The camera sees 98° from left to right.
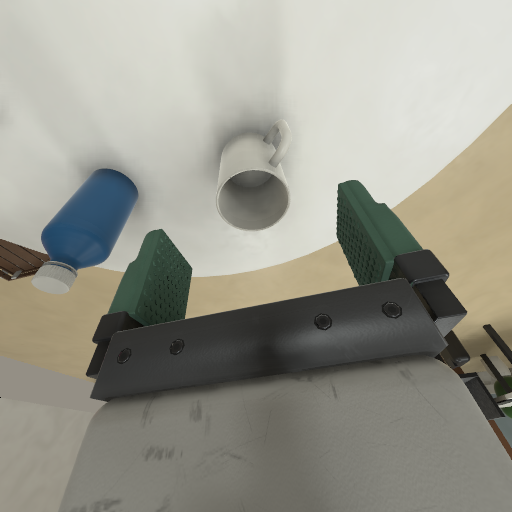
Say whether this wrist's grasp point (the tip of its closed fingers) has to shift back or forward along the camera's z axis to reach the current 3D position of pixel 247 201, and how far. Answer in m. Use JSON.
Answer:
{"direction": "forward", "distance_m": 0.211}

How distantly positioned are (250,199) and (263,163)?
0.102m

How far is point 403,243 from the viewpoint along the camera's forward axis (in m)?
0.078

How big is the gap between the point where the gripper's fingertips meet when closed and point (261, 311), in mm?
70

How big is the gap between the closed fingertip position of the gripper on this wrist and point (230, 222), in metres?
0.166

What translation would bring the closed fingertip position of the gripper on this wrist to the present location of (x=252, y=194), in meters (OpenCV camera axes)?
(-0.004, -0.084, 0.224)

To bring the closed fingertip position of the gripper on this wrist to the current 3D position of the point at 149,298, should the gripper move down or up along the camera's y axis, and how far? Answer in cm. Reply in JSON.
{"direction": "down", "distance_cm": 3.3}

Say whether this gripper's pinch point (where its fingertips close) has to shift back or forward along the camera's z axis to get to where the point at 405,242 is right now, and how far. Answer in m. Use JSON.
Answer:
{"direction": "back", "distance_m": 0.053}

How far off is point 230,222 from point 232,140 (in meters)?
0.116

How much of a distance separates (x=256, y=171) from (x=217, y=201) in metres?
0.119

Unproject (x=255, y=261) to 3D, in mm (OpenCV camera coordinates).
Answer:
(-1, 13, 512)

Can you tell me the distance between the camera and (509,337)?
3202 mm

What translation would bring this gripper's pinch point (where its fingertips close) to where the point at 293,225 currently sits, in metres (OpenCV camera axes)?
(0.075, -0.046, 0.308)

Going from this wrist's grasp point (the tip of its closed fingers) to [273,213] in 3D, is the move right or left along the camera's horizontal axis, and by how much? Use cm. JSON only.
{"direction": "right", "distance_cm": 2.5}

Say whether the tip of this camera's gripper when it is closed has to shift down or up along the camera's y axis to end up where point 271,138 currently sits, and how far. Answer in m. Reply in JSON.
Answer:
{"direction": "up", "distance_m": 0.139}

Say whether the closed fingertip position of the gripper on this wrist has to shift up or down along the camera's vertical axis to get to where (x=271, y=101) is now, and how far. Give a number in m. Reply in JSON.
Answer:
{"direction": "up", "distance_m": 0.182}

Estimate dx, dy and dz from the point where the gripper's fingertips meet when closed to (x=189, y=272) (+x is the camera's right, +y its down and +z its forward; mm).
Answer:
(-42, 25, 14)

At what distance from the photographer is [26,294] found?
1.719 m

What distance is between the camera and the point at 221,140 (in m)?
0.314

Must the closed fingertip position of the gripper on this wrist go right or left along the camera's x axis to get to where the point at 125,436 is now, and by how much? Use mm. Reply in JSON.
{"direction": "left", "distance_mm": 30}
